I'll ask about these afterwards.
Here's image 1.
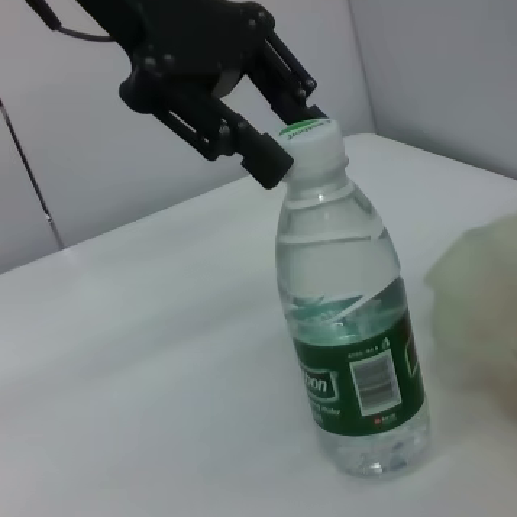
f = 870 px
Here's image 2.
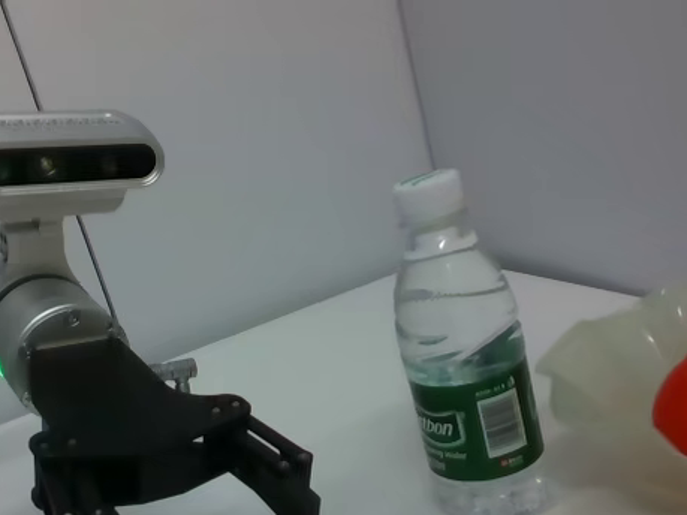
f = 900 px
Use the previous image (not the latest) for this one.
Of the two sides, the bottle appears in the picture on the right.
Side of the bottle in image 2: right.
